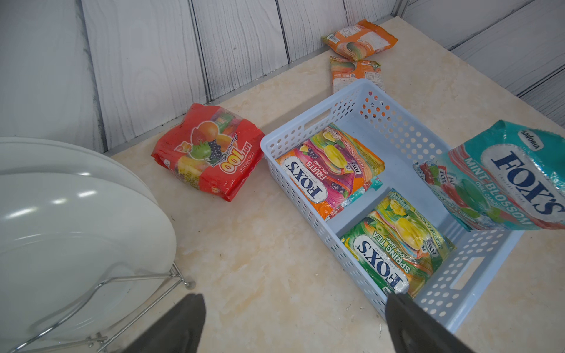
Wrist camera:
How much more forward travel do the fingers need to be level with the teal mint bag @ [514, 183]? Roughly 119 millimeters ahead of the tips.
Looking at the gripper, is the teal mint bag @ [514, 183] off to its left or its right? Pretty sure it's right.
